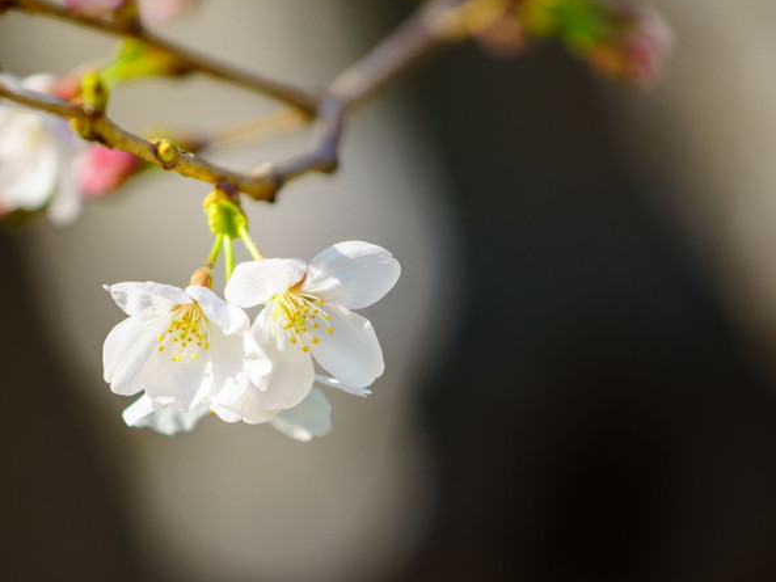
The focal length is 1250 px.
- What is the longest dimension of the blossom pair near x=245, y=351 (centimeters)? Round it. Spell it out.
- Five centimetres.
